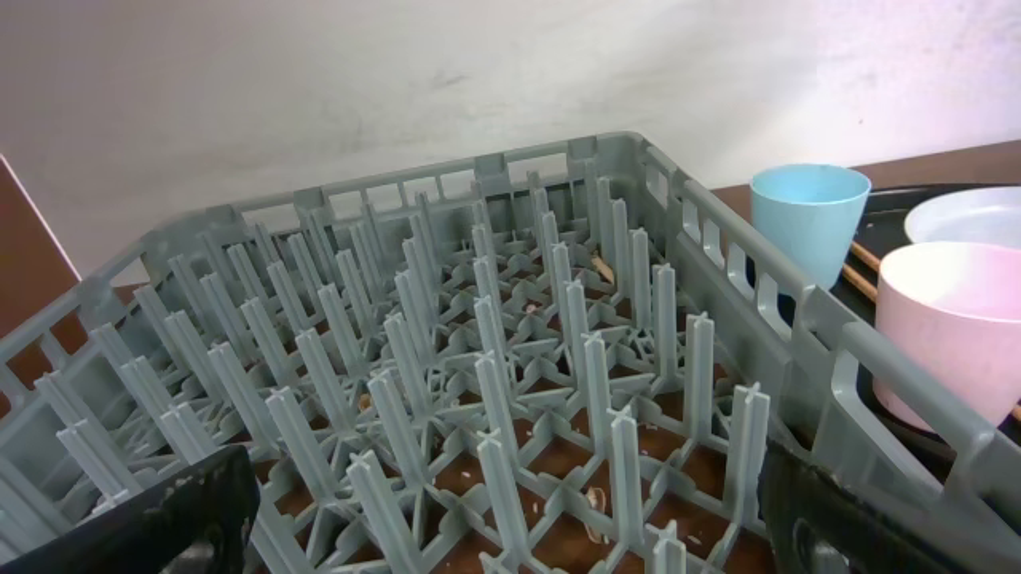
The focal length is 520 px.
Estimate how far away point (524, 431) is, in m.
0.31
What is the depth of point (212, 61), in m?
0.53
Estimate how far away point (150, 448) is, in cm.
34.3
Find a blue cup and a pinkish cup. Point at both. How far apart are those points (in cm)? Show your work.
Blue cup: pixel (785, 216), depth: about 36.6 cm
Pinkish cup: pixel (922, 270), depth: about 27.6 cm
Gap across the image: about 5.0 cm
Depth gap = 36.6 - 27.6 = 9.0 cm
Distance = sqrt(gap across the image^2 + depth gap^2) = sqrt(5.0^2 + 9.0^2) = 10.3 cm
